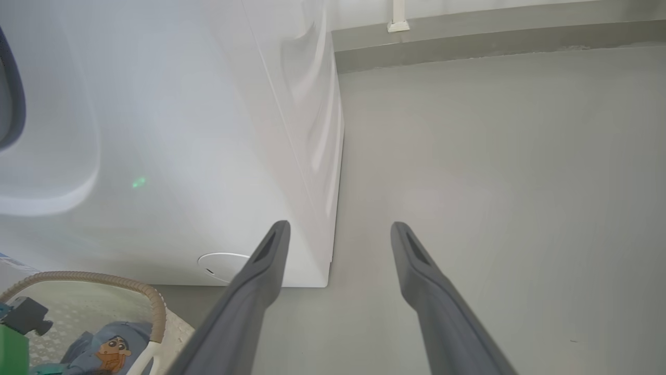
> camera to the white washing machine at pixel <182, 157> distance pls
Close to 7.5 in.
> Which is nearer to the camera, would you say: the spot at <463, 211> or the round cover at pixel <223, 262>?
The round cover at pixel <223, 262>, by the look of it.
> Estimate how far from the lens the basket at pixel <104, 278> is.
The camera is 11.8 in from the basket at pixel <104, 278>.
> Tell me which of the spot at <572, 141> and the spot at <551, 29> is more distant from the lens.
The spot at <551, 29> is the farther one.
